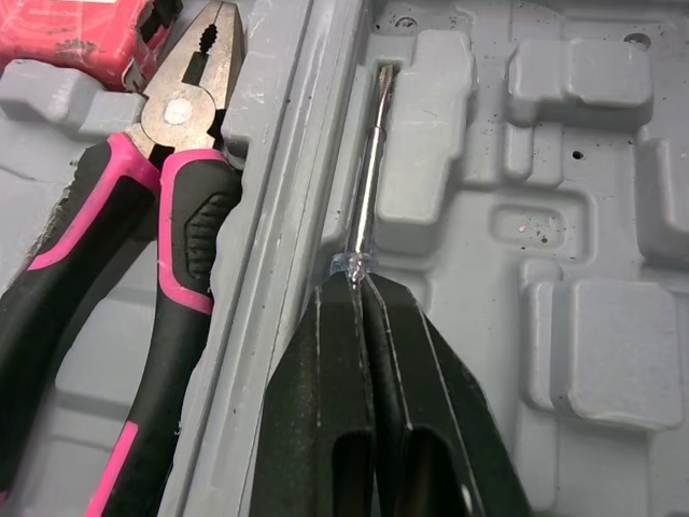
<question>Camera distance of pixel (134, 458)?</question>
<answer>Looking through the camera, pixel (134, 458) is about 4 inches away.</answer>
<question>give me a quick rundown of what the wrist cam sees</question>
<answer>An open grey molded plastic tool case with mostly empty recesses on the right. Pink and black pliers lie on the left with a worn red object above them. The black gripper fingers are in the foreground at a screwdriver with a metal shaft and a clear plastic part.</answer>
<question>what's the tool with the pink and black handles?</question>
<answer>A pair of pliers</answer>
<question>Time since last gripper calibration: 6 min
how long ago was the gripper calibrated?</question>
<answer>6 min ago</answer>
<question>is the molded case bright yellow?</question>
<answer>No, it's grey.</answer>
